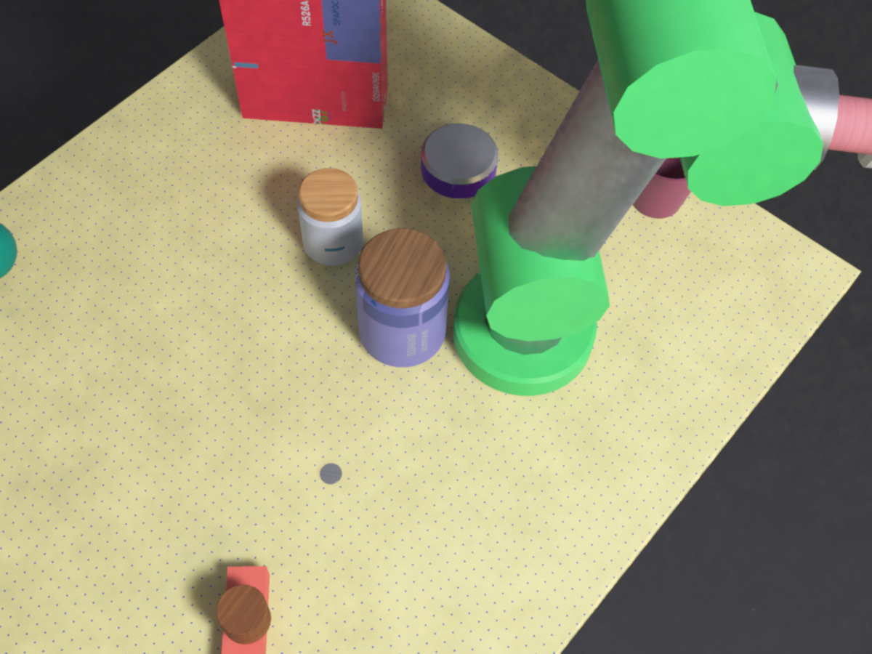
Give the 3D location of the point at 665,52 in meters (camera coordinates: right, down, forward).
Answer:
(0.146, -0.175, 0.681)

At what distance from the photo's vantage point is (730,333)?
1.107 metres

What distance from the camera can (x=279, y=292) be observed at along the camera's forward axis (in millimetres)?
1117

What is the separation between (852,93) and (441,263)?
1.446m

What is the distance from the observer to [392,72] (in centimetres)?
127.3

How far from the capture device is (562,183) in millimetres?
839

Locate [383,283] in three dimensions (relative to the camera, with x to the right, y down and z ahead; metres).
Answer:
(-0.048, -0.039, 0.974)

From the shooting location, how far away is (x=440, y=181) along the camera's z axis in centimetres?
115.9

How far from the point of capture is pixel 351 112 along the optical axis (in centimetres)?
120.8

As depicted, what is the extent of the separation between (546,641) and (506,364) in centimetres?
26.2

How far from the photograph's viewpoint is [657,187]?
44.00 inches

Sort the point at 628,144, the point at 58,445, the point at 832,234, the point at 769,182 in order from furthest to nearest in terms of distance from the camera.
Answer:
the point at 832,234
the point at 58,445
the point at 769,182
the point at 628,144

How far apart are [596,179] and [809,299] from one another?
42.3 cm

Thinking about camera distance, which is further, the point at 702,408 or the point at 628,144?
the point at 702,408

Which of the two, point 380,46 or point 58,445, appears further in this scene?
point 380,46

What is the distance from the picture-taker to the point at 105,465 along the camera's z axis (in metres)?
1.017

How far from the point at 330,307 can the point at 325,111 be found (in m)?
0.245
